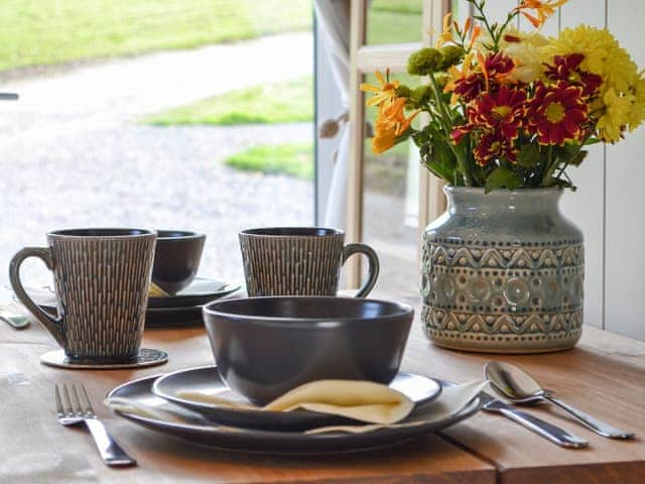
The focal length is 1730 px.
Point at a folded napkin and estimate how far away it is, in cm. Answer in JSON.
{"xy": [359, 407], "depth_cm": 120.2}
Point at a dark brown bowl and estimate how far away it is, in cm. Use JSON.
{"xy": [304, 341], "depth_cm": 121.4}
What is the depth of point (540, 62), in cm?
155.6
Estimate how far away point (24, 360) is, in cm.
154.7
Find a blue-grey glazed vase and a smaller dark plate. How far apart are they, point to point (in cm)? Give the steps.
Blue-grey glazed vase: pixel (502, 273), depth ~ 161.0 cm
Smaller dark plate: pixel (271, 418), depth ~ 120.0 cm
Offset in the image plane ~ 22.3 cm
Depth offset = 161.0 - 120.0 = 41.0 cm
Distance = sqrt(offset in the image plane**2 + depth offset**2) = sqrt(22.3**2 + 41.0**2) = 46.7 cm
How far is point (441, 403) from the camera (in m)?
1.268
